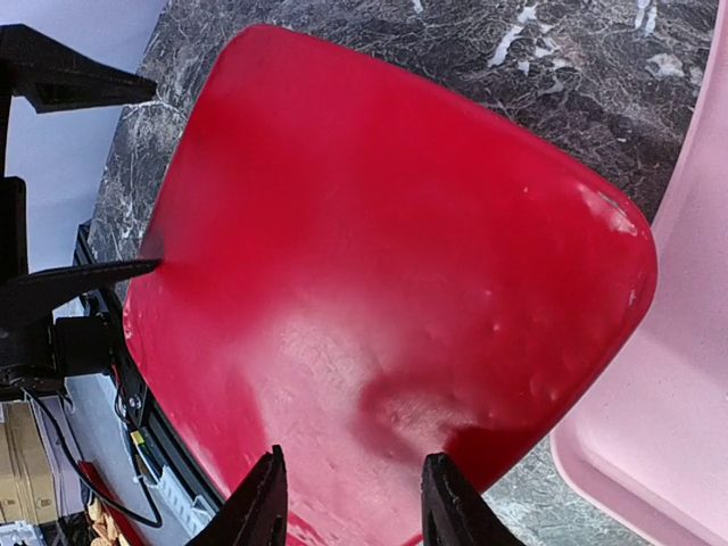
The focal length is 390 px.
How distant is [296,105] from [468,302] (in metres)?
0.084

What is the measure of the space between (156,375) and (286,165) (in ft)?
0.415

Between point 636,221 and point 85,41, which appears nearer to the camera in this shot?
point 636,221

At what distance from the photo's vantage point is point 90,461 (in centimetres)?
47.1

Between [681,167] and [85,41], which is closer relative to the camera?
[681,167]

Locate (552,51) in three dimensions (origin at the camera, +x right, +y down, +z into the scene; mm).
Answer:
(86, -96, 135)

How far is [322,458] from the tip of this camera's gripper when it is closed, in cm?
2.7

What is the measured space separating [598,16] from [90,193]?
0.586 metres

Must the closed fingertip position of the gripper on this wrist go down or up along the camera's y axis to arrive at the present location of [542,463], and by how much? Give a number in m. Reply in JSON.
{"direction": "down", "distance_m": 0.027}

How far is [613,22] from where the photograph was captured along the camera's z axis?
0.117 meters

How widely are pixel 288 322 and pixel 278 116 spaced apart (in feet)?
0.229

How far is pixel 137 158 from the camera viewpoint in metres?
0.348

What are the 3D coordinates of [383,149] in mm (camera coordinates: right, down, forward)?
(8, -34, 104)

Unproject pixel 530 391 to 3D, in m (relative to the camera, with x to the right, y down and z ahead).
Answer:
(0.042, 0.028, 0.084)

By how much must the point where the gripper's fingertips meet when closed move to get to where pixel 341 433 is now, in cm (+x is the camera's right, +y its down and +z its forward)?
(-0.4, -0.3, 1.9)

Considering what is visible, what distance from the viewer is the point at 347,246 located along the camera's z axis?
0.362 feet

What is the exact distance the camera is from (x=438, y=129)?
95 millimetres

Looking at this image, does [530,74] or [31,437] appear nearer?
[530,74]

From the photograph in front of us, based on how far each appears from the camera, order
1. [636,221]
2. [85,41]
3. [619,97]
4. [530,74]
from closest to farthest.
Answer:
1. [636,221]
2. [619,97]
3. [530,74]
4. [85,41]

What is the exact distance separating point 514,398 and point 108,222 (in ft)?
1.484

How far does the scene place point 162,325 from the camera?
0.169m

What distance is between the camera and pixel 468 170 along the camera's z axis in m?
0.092

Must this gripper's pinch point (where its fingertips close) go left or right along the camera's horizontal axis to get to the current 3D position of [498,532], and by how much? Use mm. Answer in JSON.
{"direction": "right", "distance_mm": 26}

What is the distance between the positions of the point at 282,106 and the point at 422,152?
0.186 feet

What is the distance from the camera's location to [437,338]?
9.7 cm

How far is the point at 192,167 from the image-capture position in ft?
0.506

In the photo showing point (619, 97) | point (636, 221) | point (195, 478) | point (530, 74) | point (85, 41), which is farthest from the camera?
point (85, 41)
